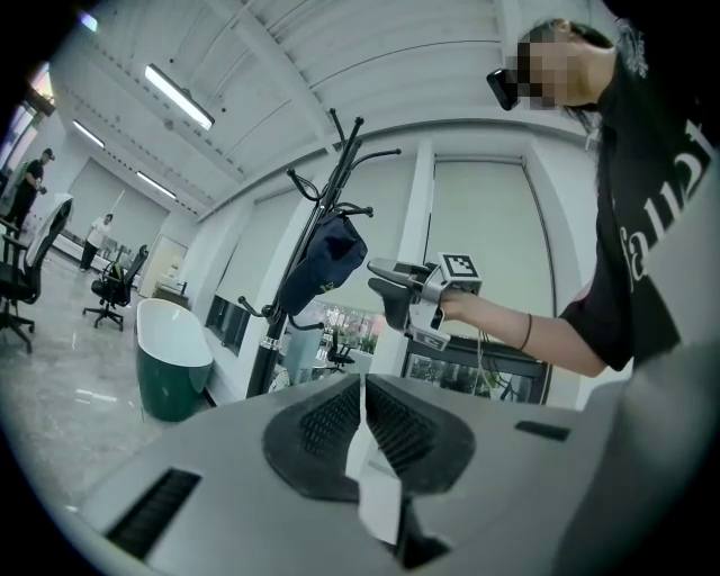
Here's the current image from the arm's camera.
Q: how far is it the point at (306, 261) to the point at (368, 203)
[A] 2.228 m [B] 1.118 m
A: B
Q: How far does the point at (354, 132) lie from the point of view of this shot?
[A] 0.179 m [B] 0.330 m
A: B
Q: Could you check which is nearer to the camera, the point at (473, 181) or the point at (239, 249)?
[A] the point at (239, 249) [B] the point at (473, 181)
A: B
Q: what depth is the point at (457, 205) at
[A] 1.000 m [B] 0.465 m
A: A
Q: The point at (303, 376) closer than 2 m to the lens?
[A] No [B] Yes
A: B
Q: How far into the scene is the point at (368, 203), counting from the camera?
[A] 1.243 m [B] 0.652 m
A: A
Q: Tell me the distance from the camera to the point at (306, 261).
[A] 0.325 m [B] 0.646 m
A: A
